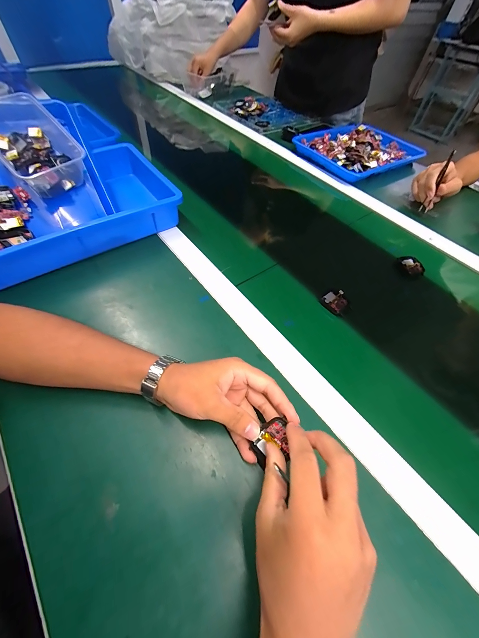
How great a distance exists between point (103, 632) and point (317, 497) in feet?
0.683

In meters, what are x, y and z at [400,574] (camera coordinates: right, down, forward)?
(0.148, 0.235, 0.228)

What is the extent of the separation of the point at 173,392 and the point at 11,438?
0.651 ft

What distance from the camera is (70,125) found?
522 mm

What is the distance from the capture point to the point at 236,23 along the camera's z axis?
81.5cm

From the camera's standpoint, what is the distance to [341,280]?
1333 millimetres

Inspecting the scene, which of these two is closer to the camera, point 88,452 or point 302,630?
point 302,630

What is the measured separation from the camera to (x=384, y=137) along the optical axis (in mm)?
741

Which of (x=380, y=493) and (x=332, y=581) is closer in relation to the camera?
(x=332, y=581)

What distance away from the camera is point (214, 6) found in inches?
33.19

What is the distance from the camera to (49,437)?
0.274 m

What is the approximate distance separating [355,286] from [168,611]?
4.429 ft

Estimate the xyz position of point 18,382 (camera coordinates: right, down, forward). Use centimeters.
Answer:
(-25.6, 7.3, 28.8)

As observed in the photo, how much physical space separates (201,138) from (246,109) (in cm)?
37.8

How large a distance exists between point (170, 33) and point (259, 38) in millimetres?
1155

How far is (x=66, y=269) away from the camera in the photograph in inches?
15.98

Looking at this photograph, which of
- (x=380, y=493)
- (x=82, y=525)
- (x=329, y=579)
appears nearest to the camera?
(x=329, y=579)

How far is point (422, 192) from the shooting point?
0.527 m

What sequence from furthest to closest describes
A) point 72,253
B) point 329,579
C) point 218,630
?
point 72,253 > point 218,630 > point 329,579

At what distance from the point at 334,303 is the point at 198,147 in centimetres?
115.1

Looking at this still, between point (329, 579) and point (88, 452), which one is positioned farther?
point (88, 452)

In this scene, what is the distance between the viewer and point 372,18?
0.641 meters

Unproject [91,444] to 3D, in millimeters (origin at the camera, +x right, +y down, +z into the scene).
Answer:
(-162, 138, 273)
